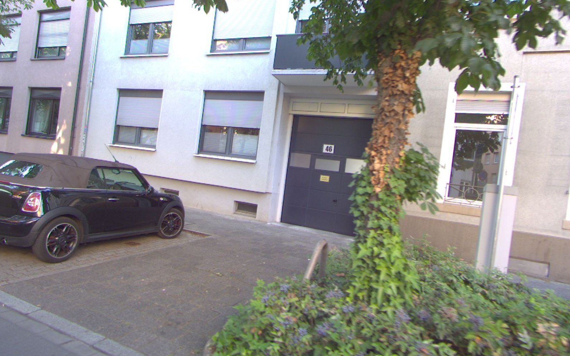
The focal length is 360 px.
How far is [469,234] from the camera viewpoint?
774 cm

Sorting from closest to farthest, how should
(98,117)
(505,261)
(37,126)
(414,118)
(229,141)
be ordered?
(414,118), (505,261), (229,141), (98,117), (37,126)

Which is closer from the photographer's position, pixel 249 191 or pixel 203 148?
pixel 249 191

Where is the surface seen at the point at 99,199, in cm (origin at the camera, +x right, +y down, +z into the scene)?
(-285, 32, 539)

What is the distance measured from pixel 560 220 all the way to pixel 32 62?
18.1 m

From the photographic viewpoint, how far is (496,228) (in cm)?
523

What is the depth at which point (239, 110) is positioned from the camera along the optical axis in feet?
33.8

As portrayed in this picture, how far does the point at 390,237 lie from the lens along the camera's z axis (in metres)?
2.85

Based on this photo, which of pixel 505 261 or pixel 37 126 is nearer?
pixel 505 261

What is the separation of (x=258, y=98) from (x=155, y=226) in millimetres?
4924

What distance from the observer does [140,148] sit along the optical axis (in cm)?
1184

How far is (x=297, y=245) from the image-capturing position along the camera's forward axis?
25.0ft

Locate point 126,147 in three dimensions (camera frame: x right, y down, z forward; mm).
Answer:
(-5333, -983, 11817)

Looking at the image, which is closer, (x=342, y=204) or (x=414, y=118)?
(x=414, y=118)

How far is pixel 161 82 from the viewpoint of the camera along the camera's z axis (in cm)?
1147

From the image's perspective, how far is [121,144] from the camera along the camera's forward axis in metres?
12.2

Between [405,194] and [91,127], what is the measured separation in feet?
41.8

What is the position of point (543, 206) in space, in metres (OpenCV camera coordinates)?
(5.23, 0.56, 7.30)

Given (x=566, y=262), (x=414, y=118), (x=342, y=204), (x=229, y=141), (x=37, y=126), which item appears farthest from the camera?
(x=37, y=126)

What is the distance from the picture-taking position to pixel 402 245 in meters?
2.85

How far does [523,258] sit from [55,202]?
8466mm

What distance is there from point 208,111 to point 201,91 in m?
0.61

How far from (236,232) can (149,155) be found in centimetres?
500
